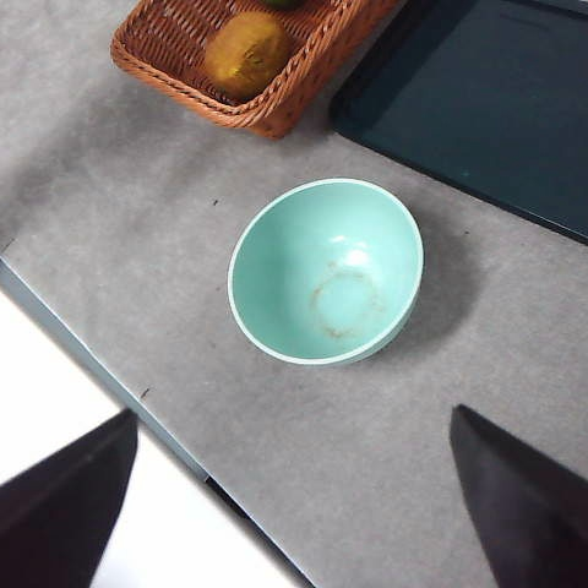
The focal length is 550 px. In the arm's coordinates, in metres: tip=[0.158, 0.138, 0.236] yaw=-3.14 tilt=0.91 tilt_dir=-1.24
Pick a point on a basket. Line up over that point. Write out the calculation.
Basket: at (312, 64)
Spot straight below the gripper: (441, 516)
Offset right in the image ≈ -0.045 m
Offset up in the image ≈ 0.287 m
Image right, in the arm's axes = (cos(yaw), sin(yaw)) = (cos(-3.14), sin(-3.14)) = (-1.000, -0.002)
Image up, in the arm's axes = (-sin(yaw), cos(yaw)) = (0.002, -1.000)
Move = offset right × image right + offset up × image up = -0.045 × (-1.000, -0.002) + 0.287 × (0.002, -1.000) = (0.046, -0.287) m
Target = tip + move = (0.158, 0.138) + (0.046, -0.287) = (0.204, -0.149) m
Length of the move = √(0.046² + (-0.287)²) = 0.291 m
Lined up already (within 0.02 m)? 0.291 ≥ 0.02, so no
